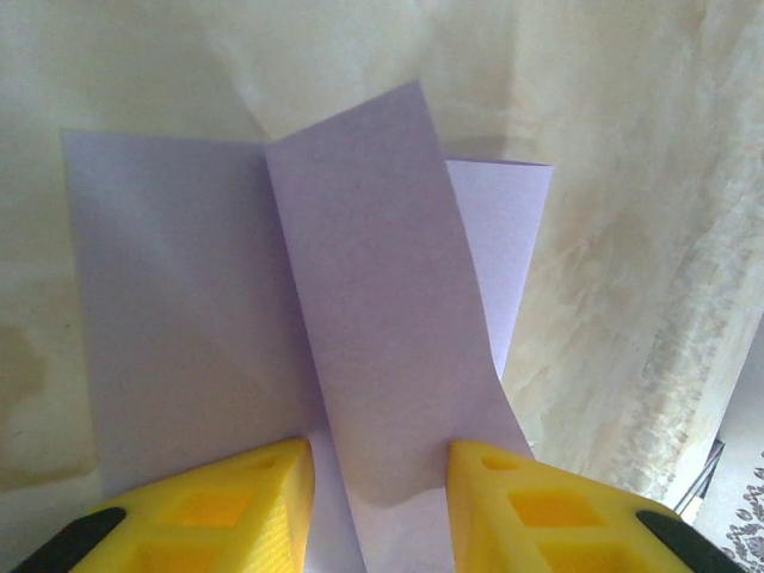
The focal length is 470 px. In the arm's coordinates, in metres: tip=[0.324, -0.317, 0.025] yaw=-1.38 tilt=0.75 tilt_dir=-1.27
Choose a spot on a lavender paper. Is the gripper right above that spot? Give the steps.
Lavender paper: at (370, 299)
Where the gripper would land: (378, 461)
Gap right in the image ~ -0.005 m
Gap up in the image ~ 0.038 m
Image right, in the arm's axes = (cos(yaw), sin(yaw)) = (cos(-1.38), sin(-1.38)) = (0.190, -0.982)
Image up, in the arm's axes = (-sin(yaw), cos(yaw)) = (0.982, 0.190)
Move = gap right * image right + gap up * image up = -0.005 * (0.190, -0.982) + 0.038 * (0.982, 0.190) = (0.036, 0.012) m
Goal = tip + move = (0.324, -0.317) + (0.036, 0.012) = (0.360, -0.305) m
Distance to move = sqrt(0.036**2 + 0.012**2) = 0.038 m
Lined up (within 0.02 m)? 0.038 >= 0.02, so no
